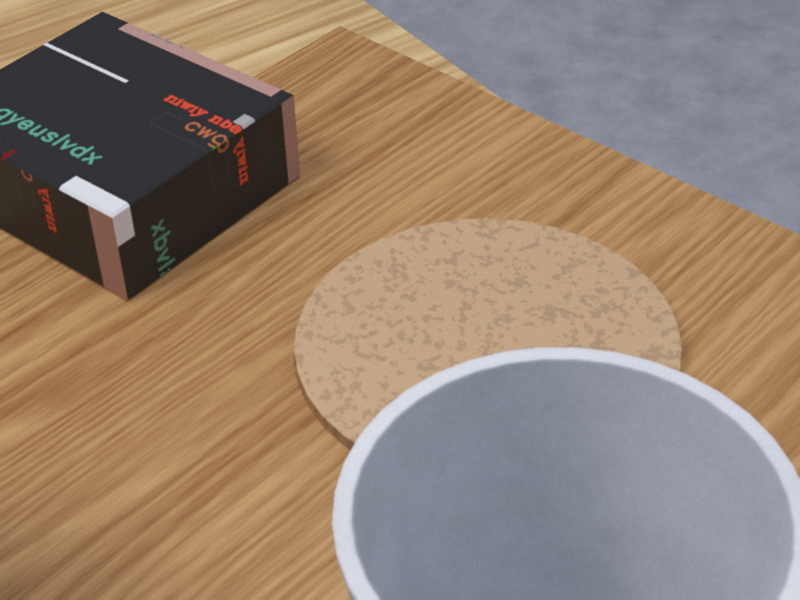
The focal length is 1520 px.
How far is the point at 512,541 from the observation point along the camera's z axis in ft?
0.98

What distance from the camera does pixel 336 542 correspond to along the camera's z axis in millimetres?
244

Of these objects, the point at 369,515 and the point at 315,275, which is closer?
the point at 369,515

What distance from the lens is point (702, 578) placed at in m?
0.28

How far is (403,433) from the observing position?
26.9cm

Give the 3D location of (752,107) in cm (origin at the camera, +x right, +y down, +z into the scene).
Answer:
(43.9, -24.0, 188.7)

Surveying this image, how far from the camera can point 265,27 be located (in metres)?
0.54

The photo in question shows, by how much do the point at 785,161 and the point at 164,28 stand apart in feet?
4.51

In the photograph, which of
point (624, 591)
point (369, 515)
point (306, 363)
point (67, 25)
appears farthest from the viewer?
point (67, 25)

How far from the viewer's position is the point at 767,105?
1.89 metres

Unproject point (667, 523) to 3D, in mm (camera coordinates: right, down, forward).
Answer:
(50, 42, 286)

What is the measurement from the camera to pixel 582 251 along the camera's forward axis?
42.7 centimetres

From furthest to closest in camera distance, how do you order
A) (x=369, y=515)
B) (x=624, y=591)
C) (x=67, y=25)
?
(x=67, y=25), (x=624, y=591), (x=369, y=515)

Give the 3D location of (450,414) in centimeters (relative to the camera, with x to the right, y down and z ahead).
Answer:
(0.9, 2.1, 27.6)

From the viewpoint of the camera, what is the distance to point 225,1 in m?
0.55

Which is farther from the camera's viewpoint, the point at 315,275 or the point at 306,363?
the point at 315,275

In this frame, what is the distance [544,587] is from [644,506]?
3.2 centimetres

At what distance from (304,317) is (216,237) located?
4.9 cm

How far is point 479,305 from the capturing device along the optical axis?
411 millimetres

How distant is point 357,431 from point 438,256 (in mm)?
71

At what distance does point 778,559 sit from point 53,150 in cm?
25.1

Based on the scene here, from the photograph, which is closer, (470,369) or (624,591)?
(470,369)
